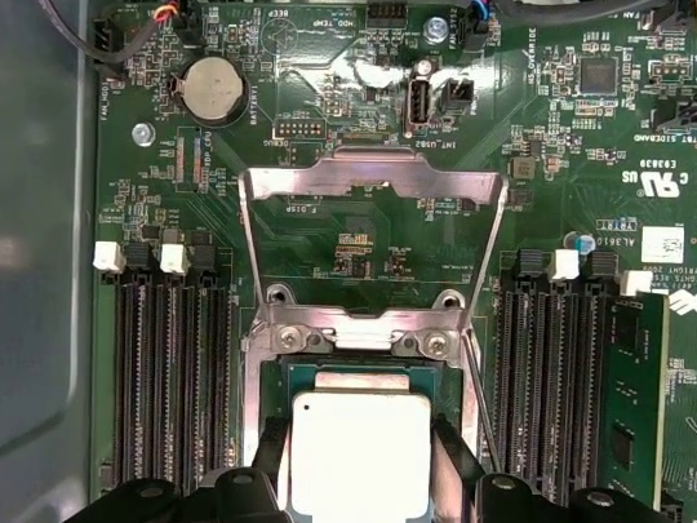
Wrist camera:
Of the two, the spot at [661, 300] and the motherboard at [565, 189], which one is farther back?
The motherboard at [565, 189]
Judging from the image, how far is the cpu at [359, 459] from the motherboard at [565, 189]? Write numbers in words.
Eleven centimetres
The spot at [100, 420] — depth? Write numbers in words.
Seventeen centimetres
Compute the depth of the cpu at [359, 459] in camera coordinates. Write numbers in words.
Fifteen centimetres
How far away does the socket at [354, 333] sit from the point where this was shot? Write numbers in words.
Sixteen centimetres
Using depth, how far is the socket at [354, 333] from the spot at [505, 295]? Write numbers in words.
Five centimetres
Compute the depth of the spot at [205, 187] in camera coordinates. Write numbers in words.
Seventeen centimetres
